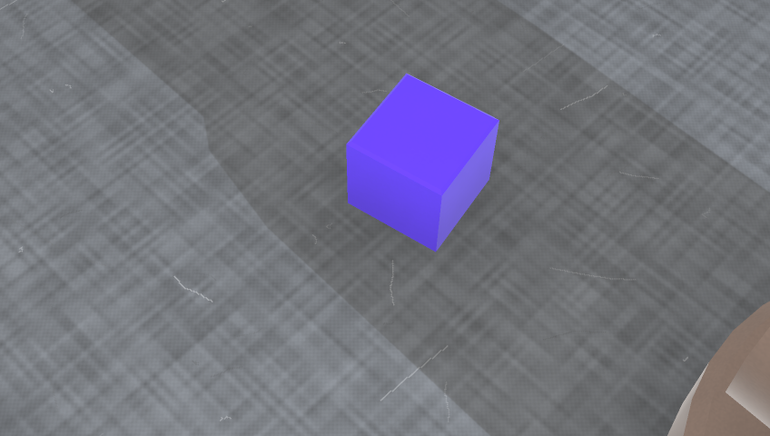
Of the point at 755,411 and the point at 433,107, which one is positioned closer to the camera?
the point at 755,411

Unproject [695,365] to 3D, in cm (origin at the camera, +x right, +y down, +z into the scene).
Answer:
(8.9, 4.2, 29.9)

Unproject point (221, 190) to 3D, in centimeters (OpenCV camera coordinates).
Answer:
(-5.2, -0.9, 32.9)

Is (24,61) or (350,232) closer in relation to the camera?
(350,232)

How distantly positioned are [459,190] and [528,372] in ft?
0.184

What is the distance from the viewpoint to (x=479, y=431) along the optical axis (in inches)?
11.30

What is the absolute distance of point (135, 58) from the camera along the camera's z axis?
359 millimetres

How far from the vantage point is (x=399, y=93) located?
0.310m

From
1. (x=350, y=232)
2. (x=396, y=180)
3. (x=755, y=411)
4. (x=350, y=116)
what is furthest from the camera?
(x=350, y=116)

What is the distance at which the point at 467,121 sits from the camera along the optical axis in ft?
1.000

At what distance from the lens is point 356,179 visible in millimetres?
312

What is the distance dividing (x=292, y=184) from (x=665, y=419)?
0.132 meters

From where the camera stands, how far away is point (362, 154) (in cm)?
30.0

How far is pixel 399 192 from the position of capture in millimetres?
303

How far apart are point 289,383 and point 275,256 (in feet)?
0.138

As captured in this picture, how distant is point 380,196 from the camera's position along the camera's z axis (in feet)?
1.022

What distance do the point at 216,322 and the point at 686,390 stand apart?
136 millimetres

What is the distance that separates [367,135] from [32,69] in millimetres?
130

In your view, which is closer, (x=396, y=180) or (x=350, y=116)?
(x=396, y=180)

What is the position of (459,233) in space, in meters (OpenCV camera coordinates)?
(0.023, 0.005, 0.322)

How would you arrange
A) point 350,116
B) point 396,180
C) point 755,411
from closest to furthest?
1. point 755,411
2. point 396,180
3. point 350,116

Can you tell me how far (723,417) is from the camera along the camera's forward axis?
25.3 cm

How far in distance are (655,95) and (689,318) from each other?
84mm
